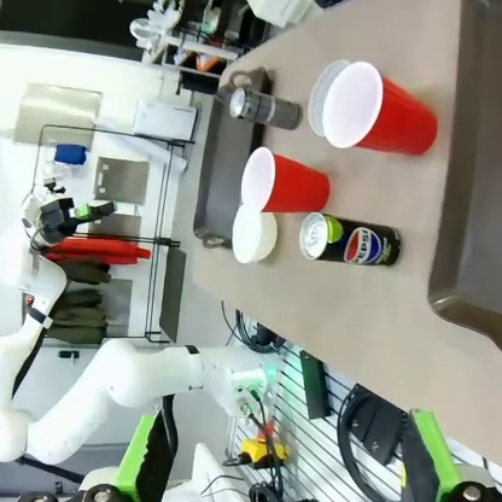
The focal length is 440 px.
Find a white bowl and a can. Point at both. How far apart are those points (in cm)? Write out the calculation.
White bowl: at (255, 229), depth ~ 76.1 cm
Can: at (330, 238), depth ~ 45.1 cm
Gap across the image ~ 11.3 cm
Depth gap = 76.1 - 45.1 = 31.0 cm
Total distance = sqrt(gap across the image**2 + depth gap**2) = sqrt(11.3**2 + 31.0**2) = 33.0 cm
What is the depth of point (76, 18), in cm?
361.2
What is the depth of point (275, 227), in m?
0.78
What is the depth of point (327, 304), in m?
0.63
